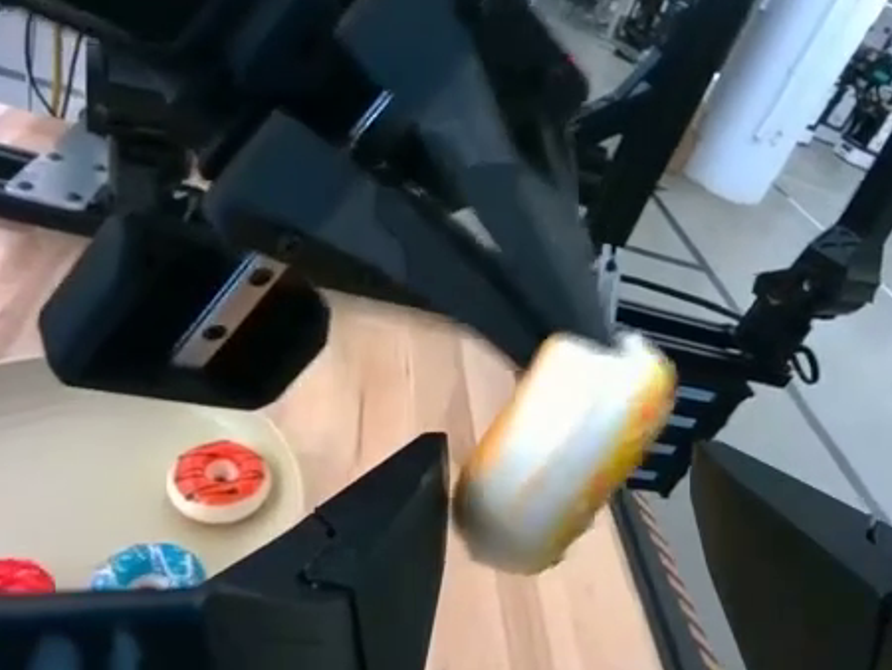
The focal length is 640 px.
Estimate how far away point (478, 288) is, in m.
0.12
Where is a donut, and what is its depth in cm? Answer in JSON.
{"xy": [565, 450], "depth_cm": 9.4}
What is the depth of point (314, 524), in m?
0.07
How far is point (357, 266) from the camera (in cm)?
12.6
